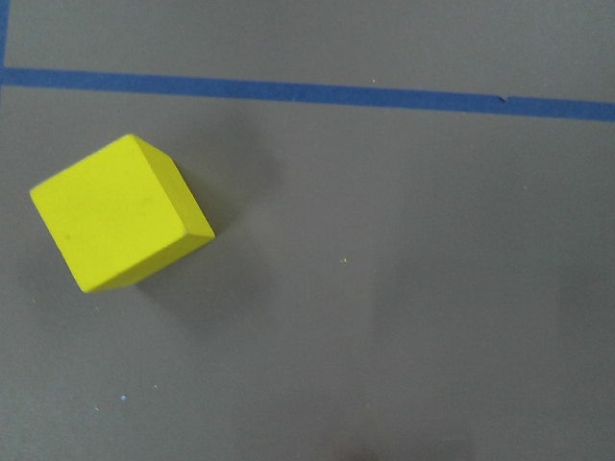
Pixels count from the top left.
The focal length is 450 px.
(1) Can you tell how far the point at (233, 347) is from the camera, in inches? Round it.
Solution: about 9 inches
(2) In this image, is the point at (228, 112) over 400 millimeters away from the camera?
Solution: no
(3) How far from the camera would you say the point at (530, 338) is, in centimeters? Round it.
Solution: about 23 centimeters
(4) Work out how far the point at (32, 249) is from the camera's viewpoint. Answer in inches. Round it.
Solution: about 9 inches
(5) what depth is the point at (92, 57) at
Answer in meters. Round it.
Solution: about 0.23 meters
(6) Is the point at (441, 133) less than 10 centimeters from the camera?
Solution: no
